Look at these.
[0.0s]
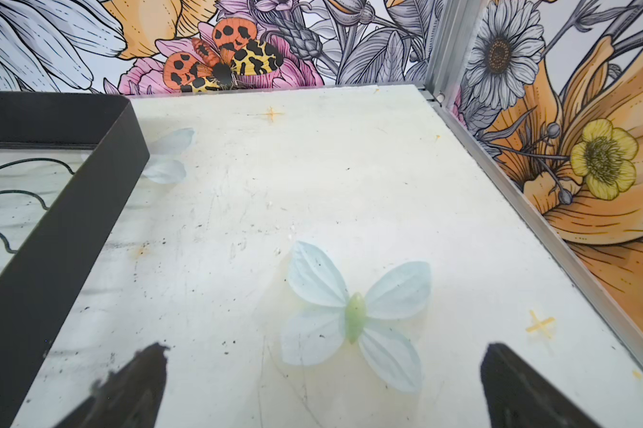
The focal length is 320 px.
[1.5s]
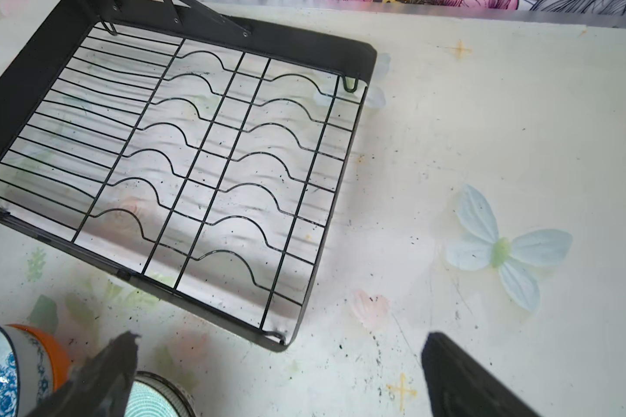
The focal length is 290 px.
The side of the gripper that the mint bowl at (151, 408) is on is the left.
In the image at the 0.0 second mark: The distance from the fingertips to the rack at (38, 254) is 15.7 centimeters.
